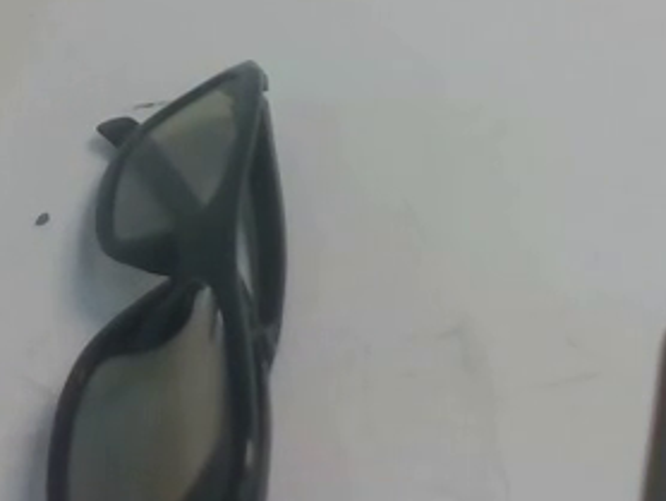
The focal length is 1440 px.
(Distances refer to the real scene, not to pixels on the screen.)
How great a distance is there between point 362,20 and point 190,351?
15.7 centimetres

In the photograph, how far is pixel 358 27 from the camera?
39.5cm

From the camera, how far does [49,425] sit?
0.974 ft

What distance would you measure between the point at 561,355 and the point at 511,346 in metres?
0.01

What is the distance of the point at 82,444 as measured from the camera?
0.885ft

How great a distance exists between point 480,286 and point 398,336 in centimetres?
2.3

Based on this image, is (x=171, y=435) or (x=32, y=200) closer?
(x=171, y=435)

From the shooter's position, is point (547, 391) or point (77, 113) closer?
point (547, 391)

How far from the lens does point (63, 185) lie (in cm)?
35.2

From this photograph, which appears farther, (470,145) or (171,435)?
(470,145)

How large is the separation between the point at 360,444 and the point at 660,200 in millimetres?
98

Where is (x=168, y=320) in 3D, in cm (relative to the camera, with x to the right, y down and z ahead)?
(-3.1, 1.3, 27.6)

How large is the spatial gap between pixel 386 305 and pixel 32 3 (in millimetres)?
160

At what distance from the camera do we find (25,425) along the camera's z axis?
0.977ft

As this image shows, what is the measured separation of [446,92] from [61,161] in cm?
10.0

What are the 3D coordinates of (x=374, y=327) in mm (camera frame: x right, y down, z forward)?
(9, 16, 314)

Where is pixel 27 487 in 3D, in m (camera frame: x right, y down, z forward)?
(-0.061, 0.047, 0.286)

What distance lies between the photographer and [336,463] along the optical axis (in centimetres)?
28.8

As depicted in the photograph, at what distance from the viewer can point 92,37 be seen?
39.8cm

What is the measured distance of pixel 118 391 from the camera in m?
0.27

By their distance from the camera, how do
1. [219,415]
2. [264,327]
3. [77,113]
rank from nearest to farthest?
[219,415] → [264,327] → [77,113]

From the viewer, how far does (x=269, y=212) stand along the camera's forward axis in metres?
0.33

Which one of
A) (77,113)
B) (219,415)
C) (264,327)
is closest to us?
(219,415)
